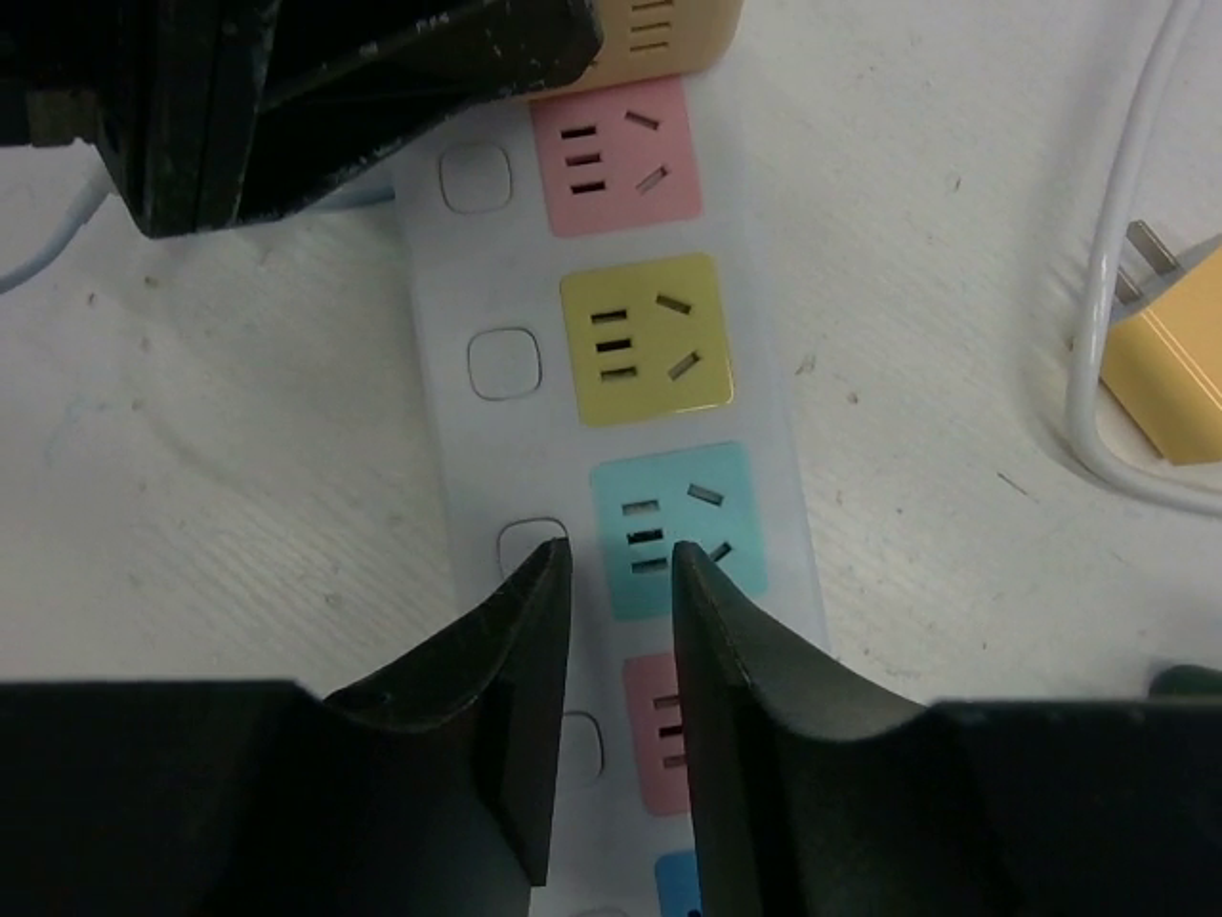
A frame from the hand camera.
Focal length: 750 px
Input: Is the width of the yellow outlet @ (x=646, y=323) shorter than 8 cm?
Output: Yes
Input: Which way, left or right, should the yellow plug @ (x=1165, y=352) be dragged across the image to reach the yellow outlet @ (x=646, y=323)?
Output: Left
